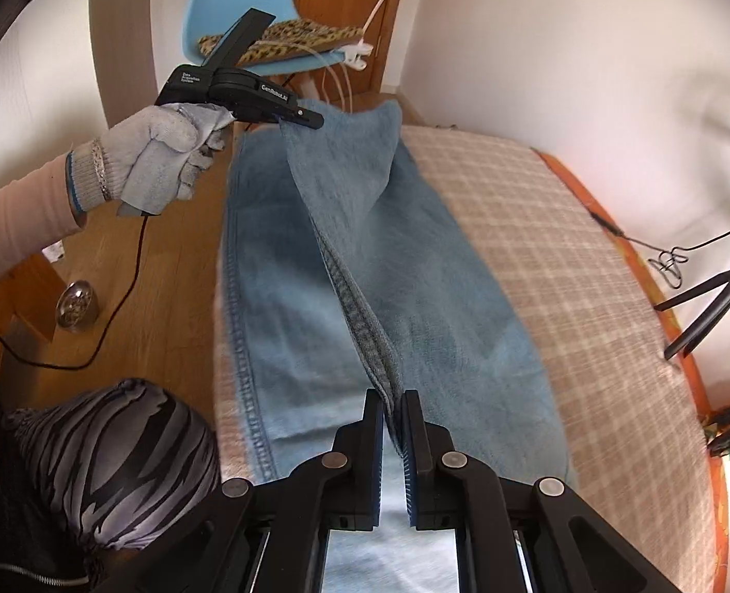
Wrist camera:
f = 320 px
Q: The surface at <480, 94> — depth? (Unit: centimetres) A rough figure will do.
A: 82
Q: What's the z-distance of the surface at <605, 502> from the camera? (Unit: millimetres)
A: 178
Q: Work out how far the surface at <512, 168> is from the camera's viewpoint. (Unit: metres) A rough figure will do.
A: 0.47
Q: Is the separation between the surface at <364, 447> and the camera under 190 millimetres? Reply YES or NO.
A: YES
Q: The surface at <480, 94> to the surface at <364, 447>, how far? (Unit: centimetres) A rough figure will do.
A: 107
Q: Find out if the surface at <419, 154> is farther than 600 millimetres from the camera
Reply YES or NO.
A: NO
